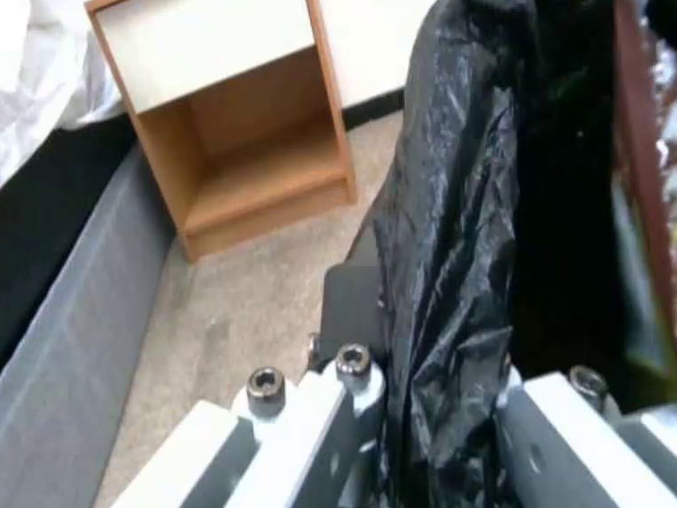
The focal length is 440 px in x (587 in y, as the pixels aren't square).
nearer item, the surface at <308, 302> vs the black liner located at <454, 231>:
black liner located at <454, 231>
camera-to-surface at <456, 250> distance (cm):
9.8
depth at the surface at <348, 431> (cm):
9.0
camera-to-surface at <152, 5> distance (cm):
79.4
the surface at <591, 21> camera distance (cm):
12.5
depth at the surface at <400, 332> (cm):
9.7
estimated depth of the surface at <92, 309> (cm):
73.3
